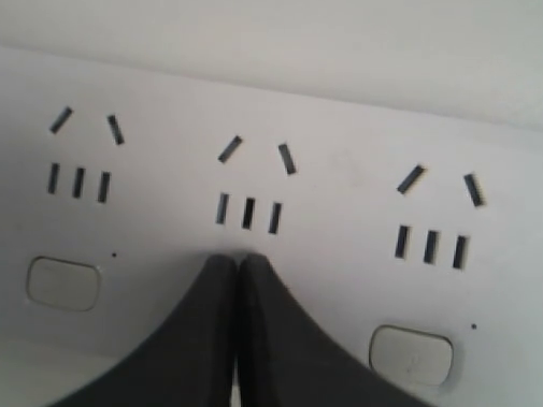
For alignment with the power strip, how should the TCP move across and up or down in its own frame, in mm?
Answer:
32 mm left, 30 mm up
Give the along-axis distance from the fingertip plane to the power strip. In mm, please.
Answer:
15 mm
